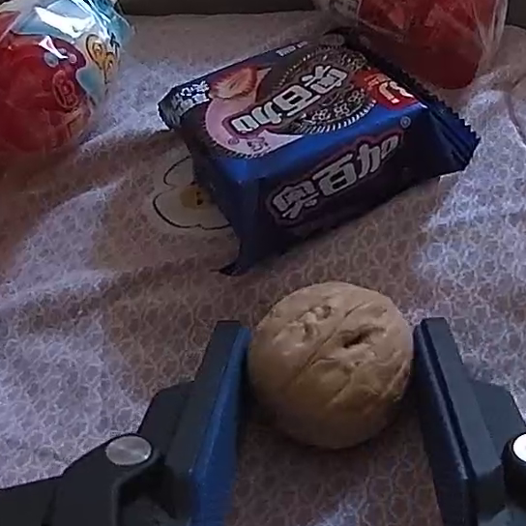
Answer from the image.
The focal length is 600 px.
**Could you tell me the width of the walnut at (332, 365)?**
3.0 cm

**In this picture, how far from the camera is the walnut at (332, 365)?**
10.3 cm

